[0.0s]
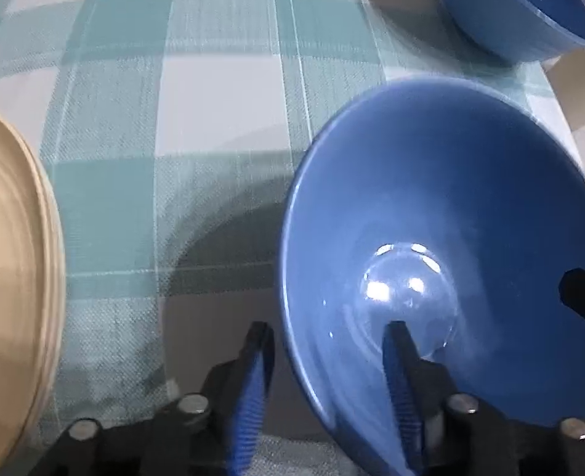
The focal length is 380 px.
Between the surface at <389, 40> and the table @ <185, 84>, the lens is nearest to the table @ <185, 84>.
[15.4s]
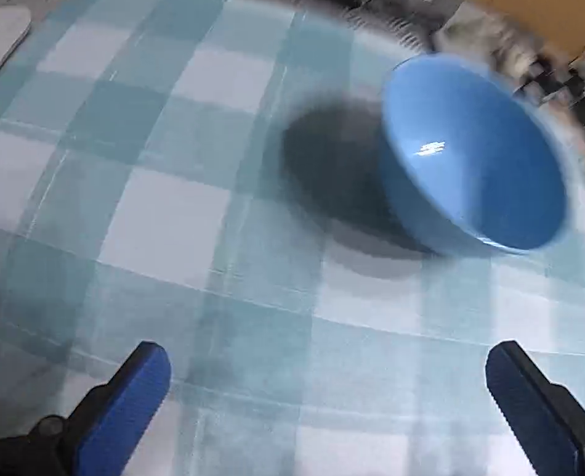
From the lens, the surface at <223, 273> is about 24.1 centimeters away.
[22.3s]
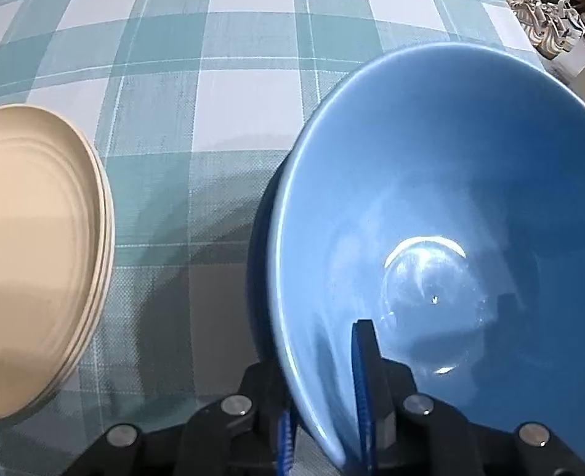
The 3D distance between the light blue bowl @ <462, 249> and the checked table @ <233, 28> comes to 24.8 centimeters.
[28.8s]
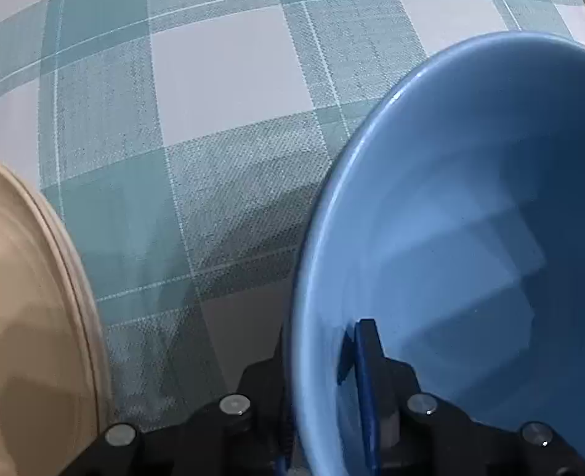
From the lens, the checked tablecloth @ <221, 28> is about 18.4 centimeters away.
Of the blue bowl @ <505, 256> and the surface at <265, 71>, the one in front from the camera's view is the blue bowl @ <505, 256>.
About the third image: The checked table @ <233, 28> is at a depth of 27.8 centimeters.
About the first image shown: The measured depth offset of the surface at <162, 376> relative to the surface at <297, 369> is 6.7 centimeters.
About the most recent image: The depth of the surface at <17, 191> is 12.6 centimeters.
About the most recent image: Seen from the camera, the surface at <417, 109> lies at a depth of 8.8 centimeters.
